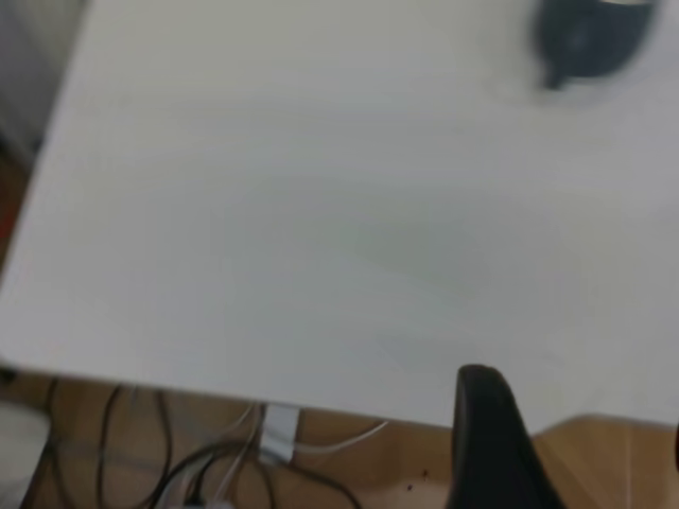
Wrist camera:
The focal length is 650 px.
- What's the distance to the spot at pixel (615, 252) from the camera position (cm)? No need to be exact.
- Around 46 centimeters.
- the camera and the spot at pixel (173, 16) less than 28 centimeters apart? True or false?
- False.
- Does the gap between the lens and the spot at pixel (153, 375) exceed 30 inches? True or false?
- False.
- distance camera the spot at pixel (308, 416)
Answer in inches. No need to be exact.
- Around 54 inches.
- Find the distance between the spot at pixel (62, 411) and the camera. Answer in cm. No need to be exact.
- Around 138 centimeters.
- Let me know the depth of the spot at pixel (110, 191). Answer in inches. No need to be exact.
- Around 19 inches.
